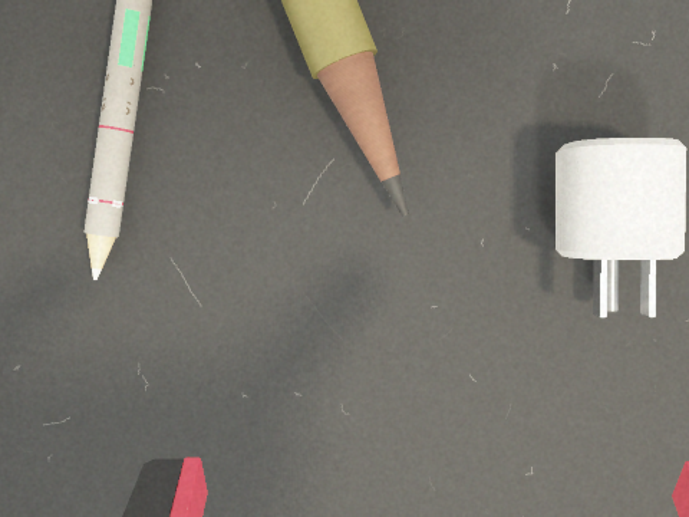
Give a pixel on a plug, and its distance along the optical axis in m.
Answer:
(620, 210), 0.185 m

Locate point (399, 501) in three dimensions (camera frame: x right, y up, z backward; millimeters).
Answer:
(16, -71, -222)

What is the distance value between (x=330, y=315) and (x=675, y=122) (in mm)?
113

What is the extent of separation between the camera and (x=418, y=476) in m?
0.222

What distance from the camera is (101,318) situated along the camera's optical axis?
0.221m

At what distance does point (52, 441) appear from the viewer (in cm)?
22.3

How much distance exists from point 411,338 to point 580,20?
10.2 cm

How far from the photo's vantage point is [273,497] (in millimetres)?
223

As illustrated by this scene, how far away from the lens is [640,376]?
0.220 meters

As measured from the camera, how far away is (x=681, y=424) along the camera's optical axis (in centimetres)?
22.0

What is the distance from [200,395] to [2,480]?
6.1 centimetres

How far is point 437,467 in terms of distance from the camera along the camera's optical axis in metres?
0.222

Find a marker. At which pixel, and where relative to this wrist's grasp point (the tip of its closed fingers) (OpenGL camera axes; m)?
(349, 79), offset (-0.013, 0.078, -0.088)

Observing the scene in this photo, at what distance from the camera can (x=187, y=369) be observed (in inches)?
8.71

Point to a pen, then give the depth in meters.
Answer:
[116, 128], 0.209 meters

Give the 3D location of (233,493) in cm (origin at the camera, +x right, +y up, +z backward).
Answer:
(-3.2, -6.8, -22.3)

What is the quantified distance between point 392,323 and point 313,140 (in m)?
0.057
